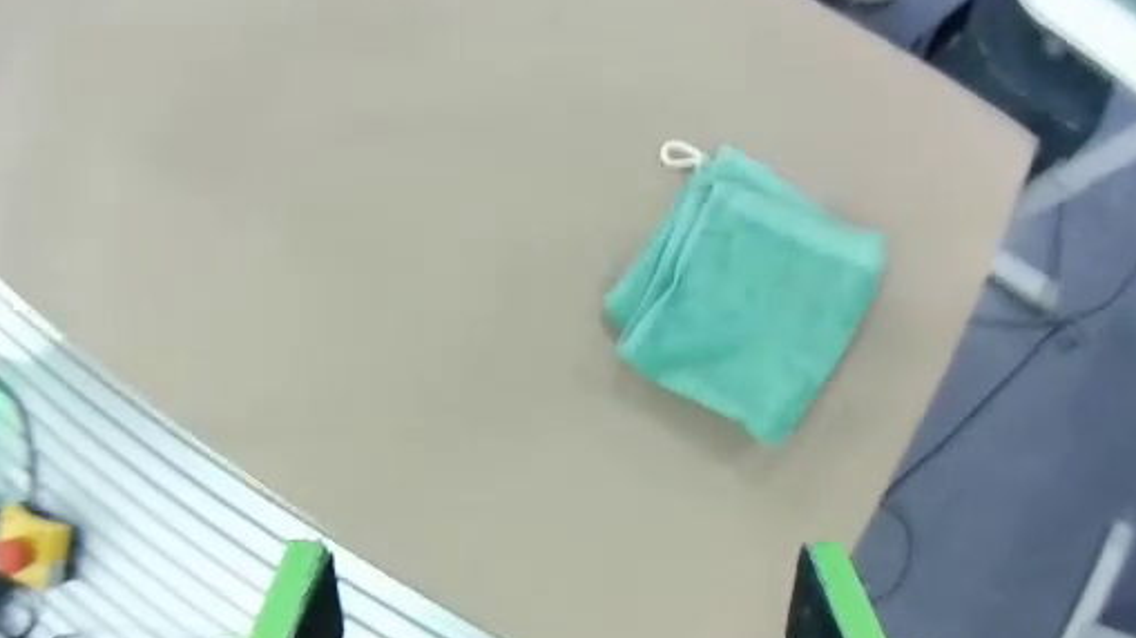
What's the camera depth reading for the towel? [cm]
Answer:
60.7 cm
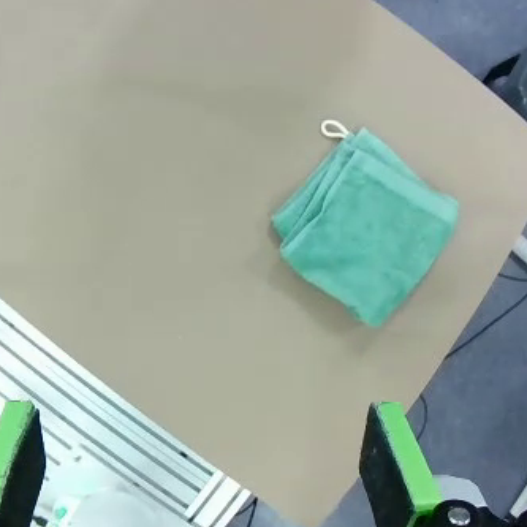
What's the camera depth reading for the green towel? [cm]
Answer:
64.2 cm
